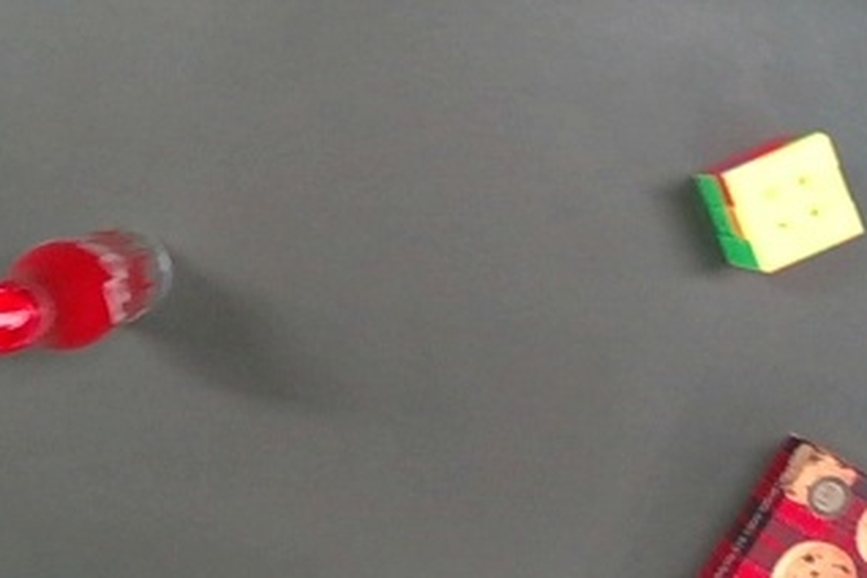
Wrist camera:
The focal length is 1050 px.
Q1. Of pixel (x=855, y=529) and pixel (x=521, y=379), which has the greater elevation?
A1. pixel (x=855, y=529)

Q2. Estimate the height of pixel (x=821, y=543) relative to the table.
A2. 4.1 cm

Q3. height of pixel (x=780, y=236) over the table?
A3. 5.7 cm

